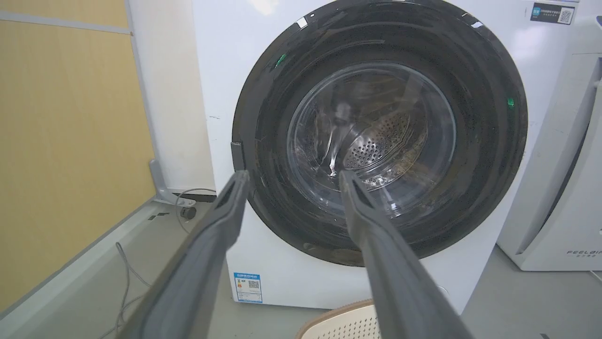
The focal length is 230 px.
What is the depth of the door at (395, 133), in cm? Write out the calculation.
Actual span ≈ 47.8 cm
Edges: (232, 133), (526, 133)
Span in the image = 526 − 232 = 294 px
Distance = focal length × actual span ÷ span in the image = 230 × 47.8 ÷ 294 = 37.4 cm
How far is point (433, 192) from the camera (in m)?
0.44
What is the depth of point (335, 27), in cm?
33.1
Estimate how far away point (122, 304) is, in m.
0.65
